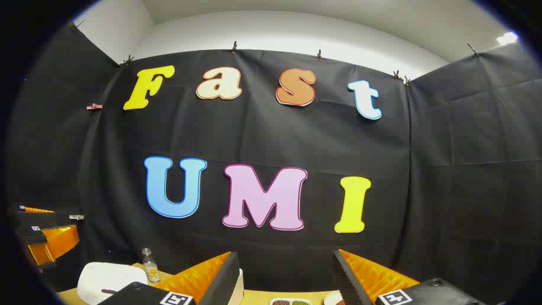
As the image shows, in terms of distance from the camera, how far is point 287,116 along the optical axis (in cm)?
87.1

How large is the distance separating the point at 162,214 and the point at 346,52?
1.527m

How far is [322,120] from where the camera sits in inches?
34.58

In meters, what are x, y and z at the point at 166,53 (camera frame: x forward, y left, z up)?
(0.853, 0.634, 0.692)

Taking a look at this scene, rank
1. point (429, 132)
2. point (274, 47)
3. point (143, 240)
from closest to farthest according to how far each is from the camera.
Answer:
point (143, 240), point (429, 132), point (274, 47)

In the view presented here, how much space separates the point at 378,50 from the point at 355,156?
1.050 meters

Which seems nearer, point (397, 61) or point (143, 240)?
point (143, 240)

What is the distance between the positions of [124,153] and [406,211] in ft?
5.033

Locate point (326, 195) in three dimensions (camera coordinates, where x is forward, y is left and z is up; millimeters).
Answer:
(797, -247, -216)

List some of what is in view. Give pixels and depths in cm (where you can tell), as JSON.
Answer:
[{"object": "cooker", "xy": [108, 279]}, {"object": "small bottle", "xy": [149, 266], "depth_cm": 50.9}]

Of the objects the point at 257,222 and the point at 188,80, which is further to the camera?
the point at 188,80

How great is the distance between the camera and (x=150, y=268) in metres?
0.507

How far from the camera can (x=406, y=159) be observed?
86.3 centimetres

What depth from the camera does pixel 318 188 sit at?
2.630 feet

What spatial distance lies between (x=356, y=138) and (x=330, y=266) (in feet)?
2.390

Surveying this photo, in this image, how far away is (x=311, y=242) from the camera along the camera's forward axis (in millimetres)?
745

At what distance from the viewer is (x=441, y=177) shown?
0.649m

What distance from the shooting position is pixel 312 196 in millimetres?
793
